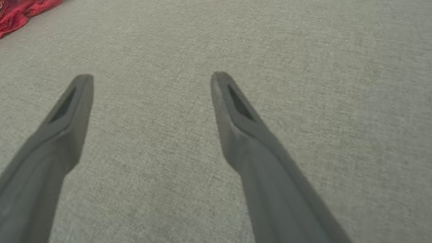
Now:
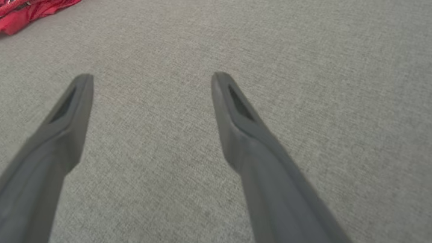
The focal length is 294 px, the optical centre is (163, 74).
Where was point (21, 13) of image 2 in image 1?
out of view
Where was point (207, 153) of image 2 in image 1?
[127, 125]
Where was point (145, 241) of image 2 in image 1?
[80, 196]
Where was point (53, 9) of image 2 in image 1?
out of view
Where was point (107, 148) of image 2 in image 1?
hidden
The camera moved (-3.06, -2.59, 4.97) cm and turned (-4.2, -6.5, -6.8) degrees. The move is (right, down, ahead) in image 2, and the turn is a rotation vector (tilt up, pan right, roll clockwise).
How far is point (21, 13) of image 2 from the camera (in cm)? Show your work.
Same point in image 1: out of view, so can't triangulate
Depth ≈ 34.4 cm
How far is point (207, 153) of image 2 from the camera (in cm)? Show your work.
Same point in image 1: (127, 125)
Lens distortion: small
Without the rotation = (127, 125) rotated by (4.2, 6.5, 6.8) degrees = (156, 100)
Parallax in y = 100 - 153 = -53 px
Pixels from centre = 100 - 74 = 26 px
Depth = (focal length * move down - pixels from centre * move ahead) / parallax = (294 * (-2.59) - 26 * 4.97) / (-53) = (-761.46 - 129.22) / (-53) = -890.68 / (-53) = 16.8 cm
